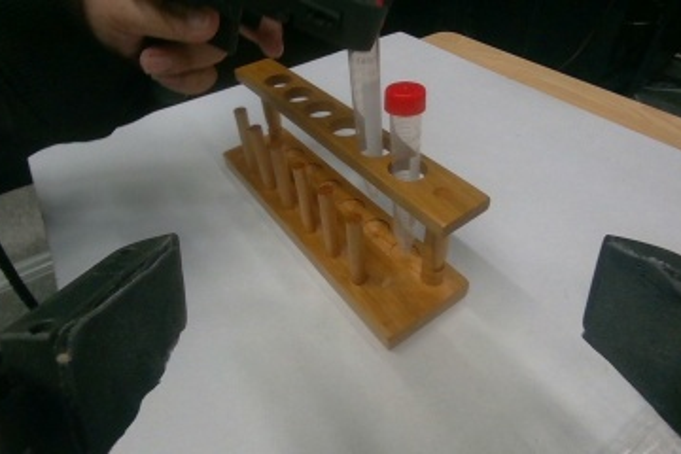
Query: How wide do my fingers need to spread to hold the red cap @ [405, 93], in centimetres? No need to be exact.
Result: 2 centimetres.
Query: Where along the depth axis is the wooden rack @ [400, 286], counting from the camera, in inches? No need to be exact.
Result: 10 inches.
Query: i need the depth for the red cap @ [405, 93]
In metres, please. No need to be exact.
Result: 0.20 metres.
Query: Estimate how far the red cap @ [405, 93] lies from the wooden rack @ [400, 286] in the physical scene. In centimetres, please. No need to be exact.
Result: 12 centimetres.
